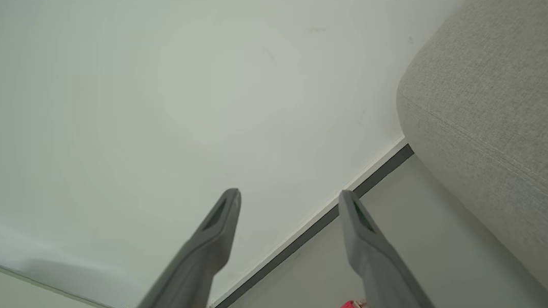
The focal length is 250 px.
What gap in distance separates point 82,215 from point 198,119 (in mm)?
519

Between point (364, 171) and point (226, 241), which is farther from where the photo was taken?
point (364, 171)

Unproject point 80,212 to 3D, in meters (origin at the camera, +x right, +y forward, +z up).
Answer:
(-0.607, 0.791, -0.183)

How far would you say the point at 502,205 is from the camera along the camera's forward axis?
0.200 metres

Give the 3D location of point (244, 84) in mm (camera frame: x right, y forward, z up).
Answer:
(-70, 623, 166)

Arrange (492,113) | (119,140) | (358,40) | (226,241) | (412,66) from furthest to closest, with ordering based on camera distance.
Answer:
(119,140)
(358,40)
(412,66)
(492,113)
(226,241)

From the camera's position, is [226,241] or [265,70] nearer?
[226,241]

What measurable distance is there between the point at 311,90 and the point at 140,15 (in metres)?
0.401

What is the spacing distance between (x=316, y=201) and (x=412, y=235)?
0.308m

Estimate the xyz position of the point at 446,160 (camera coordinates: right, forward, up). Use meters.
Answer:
(0.205, 0.280, -0.006)

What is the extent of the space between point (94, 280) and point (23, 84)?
2.439 feet

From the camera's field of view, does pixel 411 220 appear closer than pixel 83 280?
Yes

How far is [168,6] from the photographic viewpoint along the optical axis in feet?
1.811

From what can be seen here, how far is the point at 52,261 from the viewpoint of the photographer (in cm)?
88.9

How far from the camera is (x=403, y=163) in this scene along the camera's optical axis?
72.6cm

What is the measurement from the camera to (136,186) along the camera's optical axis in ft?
2.469

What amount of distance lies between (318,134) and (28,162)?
31.70 inches

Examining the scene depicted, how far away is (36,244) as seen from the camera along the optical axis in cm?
84.9

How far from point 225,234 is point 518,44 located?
11.83 inches

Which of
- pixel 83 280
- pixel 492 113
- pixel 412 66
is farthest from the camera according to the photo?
pixel 83 280

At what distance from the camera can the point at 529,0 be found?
22.2cm

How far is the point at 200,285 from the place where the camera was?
0.069 meters

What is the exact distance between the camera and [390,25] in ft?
1.858
